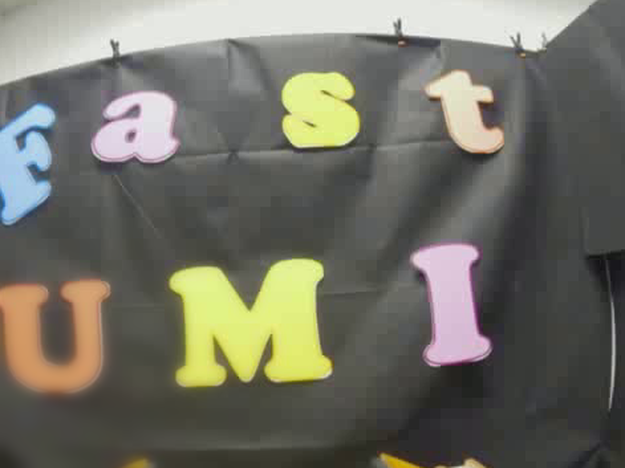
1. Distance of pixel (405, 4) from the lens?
143.7 cm
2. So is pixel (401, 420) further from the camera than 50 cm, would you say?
Yes
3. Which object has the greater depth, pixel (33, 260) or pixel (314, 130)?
Pixel (314, 130)
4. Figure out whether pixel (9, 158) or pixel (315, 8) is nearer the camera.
Pixel (9, 158)
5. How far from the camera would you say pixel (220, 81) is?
113.1 cm
